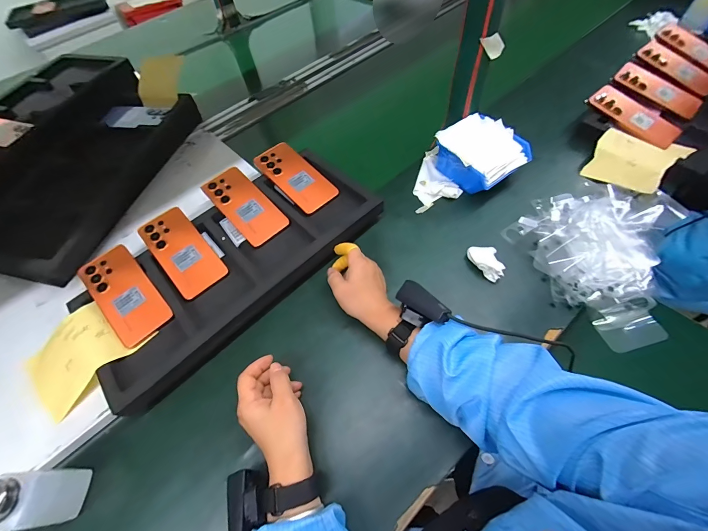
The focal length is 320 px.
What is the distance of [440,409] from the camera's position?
38.2cm

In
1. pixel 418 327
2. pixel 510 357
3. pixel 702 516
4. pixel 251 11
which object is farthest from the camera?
pixel 251 11

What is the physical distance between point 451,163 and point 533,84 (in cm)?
45.7

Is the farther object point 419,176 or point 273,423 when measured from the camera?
point 419,176

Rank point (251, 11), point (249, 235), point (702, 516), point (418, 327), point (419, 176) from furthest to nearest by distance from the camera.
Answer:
point (251, 11)
point (419, 176)
point (249, 235)
point (418, 327)
point (702, 516)

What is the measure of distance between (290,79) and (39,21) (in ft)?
6.407

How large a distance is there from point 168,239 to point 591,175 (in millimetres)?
783

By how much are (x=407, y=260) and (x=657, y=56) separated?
0.726 meters

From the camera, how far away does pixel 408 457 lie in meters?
0.388

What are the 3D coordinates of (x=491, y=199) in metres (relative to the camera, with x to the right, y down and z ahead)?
(0.260, -0.125, 0.601)

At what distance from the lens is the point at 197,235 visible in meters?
0.542

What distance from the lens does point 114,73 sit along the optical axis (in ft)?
2.479

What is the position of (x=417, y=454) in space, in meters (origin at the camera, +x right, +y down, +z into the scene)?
(0.078, 0.232, 0.390)

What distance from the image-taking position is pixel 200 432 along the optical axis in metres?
0.427

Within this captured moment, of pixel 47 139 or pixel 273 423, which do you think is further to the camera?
pixel 47 139

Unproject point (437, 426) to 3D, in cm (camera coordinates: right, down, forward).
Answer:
(10.7, 20.6, 40.6)

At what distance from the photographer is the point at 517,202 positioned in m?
0.578

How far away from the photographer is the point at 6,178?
1.990ft

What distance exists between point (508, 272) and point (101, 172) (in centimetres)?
74.1

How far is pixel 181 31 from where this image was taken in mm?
1352

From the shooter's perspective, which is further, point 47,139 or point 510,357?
point 47,139

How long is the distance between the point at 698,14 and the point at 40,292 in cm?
162.4

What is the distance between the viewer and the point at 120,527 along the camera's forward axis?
0.381m
